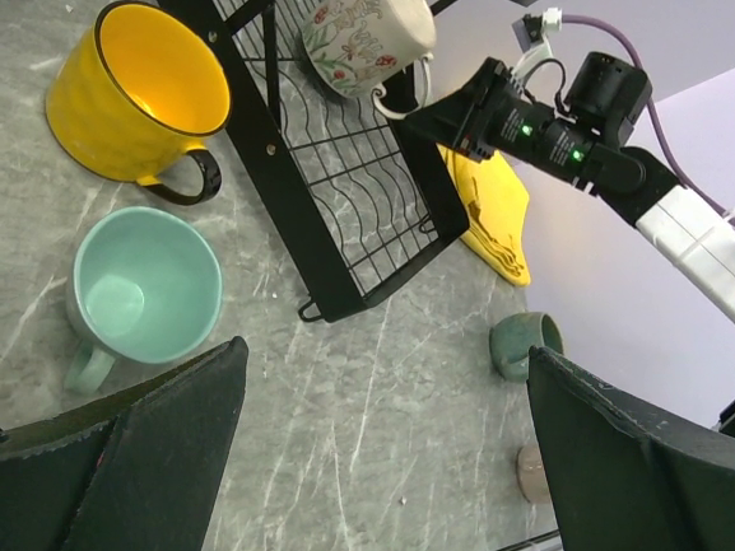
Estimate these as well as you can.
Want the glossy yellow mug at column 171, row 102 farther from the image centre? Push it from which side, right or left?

right

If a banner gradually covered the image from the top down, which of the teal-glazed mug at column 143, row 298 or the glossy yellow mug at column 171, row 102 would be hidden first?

the glossy yellow mug

